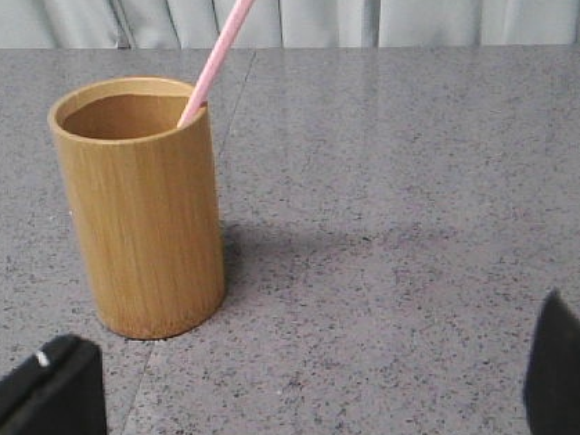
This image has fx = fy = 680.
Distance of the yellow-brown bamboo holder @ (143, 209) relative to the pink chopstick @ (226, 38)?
0.097 m.

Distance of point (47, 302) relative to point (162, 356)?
0.094 m.

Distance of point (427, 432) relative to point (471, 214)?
0.196 m.

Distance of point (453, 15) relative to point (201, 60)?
0.284 m.

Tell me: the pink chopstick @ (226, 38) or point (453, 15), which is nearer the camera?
The pink chopstick @ (226, 38).

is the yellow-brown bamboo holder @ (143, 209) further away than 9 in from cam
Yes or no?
Yes.

